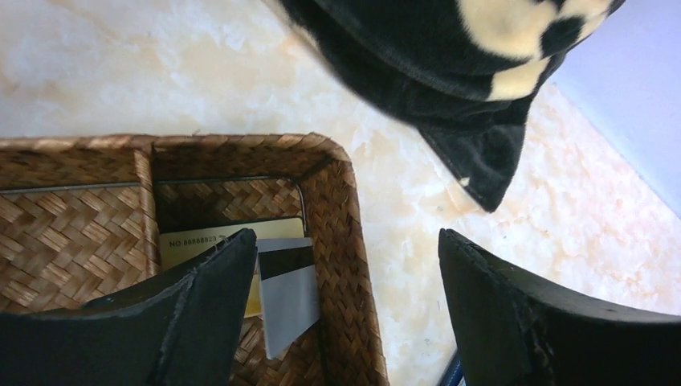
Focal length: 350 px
Would the part of the wicker basket near (98, 190) be in the half of this photo touching the neighbouring image if the neighbour went on the right?
No.
Suppose someone pokes the gold credit card near (181, 244) so it slides left in the picture; does it go away from the centre or toward the centre of the frame?
Away from the centre.
